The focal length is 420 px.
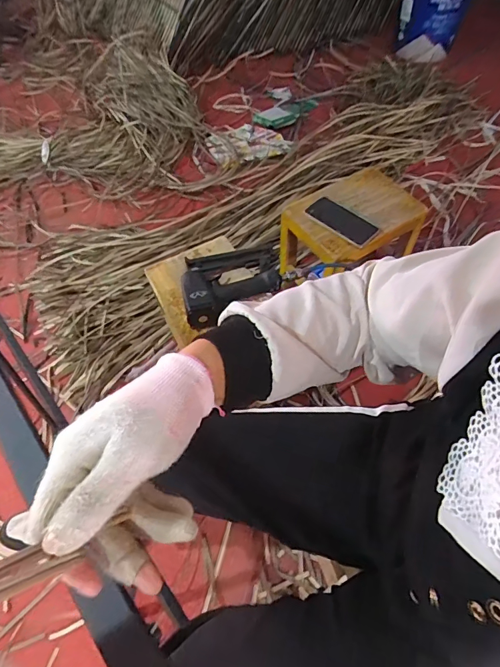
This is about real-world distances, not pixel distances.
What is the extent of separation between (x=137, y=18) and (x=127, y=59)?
414 mm

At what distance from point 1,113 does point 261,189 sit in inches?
49.41

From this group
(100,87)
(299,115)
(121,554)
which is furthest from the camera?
(100,87)

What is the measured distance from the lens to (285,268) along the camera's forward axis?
1.091 metres

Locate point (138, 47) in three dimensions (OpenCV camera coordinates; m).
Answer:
(-0.492, -1.259, 1.829)

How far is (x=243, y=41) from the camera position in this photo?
217.1 centimetres

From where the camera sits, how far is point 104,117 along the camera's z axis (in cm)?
164.1

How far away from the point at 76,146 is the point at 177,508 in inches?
64.58

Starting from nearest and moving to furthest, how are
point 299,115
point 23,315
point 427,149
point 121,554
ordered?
point 121,554, point 23,315, point 427,149, point 299,115

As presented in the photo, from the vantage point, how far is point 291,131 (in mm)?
1665

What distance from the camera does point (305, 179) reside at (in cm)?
128.8

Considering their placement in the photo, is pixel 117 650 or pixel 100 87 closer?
pixel 117 650

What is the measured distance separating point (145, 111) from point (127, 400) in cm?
172.9

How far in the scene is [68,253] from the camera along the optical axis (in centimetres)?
126.9

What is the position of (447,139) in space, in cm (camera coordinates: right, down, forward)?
(71.3, -70.1, 149.2)

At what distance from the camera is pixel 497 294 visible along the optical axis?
0.743 feet

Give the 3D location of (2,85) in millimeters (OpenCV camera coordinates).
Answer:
(-1155, -1159, 1945)

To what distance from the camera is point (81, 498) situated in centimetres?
21.2

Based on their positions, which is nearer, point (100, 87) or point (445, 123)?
point (445, 123)

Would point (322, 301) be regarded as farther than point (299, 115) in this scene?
No

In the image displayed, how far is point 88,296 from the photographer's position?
3.790 ft

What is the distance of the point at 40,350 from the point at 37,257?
14.13 inches

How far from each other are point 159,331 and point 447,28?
6.201 feet
